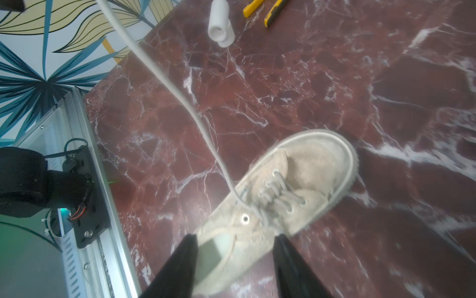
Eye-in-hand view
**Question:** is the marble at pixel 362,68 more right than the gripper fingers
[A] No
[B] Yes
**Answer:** B

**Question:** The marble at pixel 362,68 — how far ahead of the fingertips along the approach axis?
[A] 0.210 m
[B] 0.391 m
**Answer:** A

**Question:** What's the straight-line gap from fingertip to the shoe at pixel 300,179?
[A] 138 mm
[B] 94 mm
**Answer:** A

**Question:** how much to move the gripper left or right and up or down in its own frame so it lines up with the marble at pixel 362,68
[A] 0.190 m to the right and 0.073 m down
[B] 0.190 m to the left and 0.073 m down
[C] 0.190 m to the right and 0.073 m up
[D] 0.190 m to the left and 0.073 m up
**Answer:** C

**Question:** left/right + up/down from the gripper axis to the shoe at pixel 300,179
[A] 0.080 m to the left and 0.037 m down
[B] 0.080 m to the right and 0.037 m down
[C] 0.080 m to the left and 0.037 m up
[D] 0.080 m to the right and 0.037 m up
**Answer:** B

